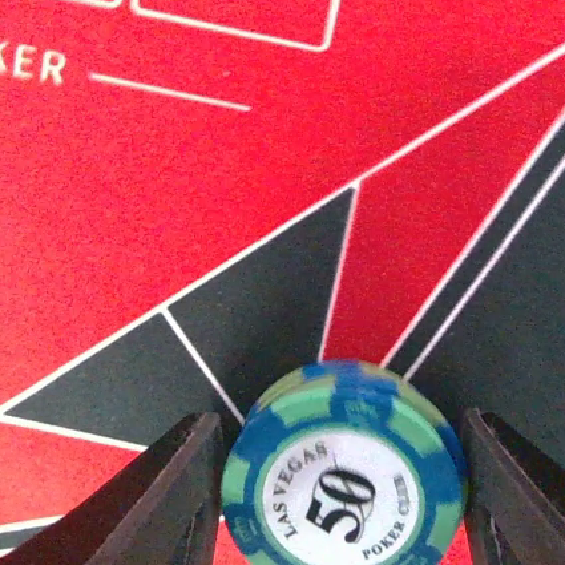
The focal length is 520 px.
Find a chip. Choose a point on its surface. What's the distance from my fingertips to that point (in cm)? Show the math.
Where the fingertips would meet: at (341, 443), depth ≈ 9.5 cm
Chip: at (342, 481), depth ≈ 8.5 cm
Forward = object depth − fingertip depth = 8.5 − 9.5 = -1.0 cm
Right of the fingertips ≈ 0.0 cm
Down from the fingertips ≈ 0.3 cm
Total distance = √(forward² + right² + down²) = √((-1.0)² + 0.0² + 0.3²) = 1.0 cm
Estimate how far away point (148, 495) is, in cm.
6.6
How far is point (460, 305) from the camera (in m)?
0.096
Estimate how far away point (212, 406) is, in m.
0.099
